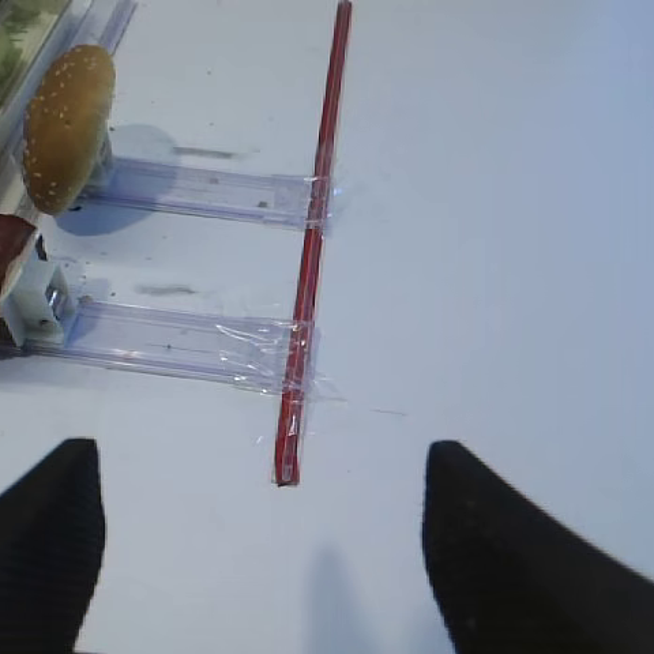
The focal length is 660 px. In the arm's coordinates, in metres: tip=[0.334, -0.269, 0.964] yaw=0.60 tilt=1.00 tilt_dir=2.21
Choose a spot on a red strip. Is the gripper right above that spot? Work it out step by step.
Red strip: pixel (314, 232)
Spot straight below the gripper: (282, 647)
Offset right in the picture ≈ 0.021 m
Offset up in the picture ≈ 0.216 m
Picture right, in the arm's axes = (cos(yaw), sin(yaw)) = (cos(0.60), sin(0.60)) = (0.825, 0.565)
Picture up, in the arm's axes = (-sin(yaw), cos(yaw)) = (-0.565, 0.825)
Move = offset right × picture right + offset up × picture up = 0.021 × (0.825, 0.565) + 0.216 × (-0.565, 0.825) = (-0.105, 0.190) m
New position = tip + move = (0.334, -0.269) + (-0.105, 0.190) = (0.229, -0.079) m
Length of the move = √((-0.105)² + 0.190²) = 0.217 m
Lined up (within 0.02 m)? 0.217 ≥ 0.02, so no
